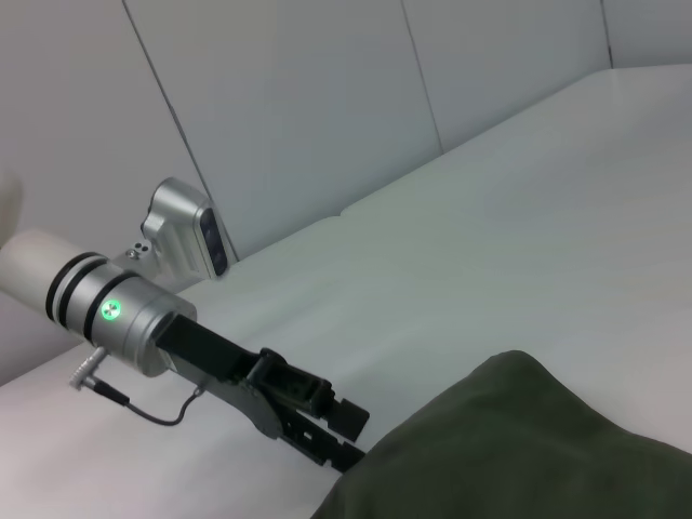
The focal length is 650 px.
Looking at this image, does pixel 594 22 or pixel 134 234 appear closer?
pixel 134 234

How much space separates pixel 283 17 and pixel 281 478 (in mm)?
649

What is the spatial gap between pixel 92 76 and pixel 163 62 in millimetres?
88

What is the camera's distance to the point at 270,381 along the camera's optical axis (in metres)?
0.41

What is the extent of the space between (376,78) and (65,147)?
449mm

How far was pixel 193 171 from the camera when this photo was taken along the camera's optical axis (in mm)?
887

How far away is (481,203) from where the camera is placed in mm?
815

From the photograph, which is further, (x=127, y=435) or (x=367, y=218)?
(x=367, y=218)

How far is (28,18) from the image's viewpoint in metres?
0.75

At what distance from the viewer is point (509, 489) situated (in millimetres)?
388

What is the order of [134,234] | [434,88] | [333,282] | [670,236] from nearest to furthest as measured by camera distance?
1. [670,236]
2. [333,282]
3. [134,234]
4. [434,88]

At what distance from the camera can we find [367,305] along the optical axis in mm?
670

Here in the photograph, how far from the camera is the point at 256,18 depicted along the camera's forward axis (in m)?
0.88

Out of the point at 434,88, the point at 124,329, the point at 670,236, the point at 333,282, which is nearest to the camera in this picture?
the point at 124,329

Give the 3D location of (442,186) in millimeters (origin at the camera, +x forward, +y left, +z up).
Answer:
(923, -127, 106)

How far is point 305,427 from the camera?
16.91 inches

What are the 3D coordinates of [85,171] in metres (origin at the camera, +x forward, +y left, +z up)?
(0.824, 0.333, 0.113)

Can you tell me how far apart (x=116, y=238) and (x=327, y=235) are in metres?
0.28

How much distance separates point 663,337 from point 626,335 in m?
0.03

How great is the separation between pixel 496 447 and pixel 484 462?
1.5 centimetres

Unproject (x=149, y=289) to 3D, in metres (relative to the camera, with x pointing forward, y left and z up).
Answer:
(0.456, 0.141, -0.019)

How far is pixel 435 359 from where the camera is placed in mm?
532

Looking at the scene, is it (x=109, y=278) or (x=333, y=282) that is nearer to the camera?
(x=109, y=278)
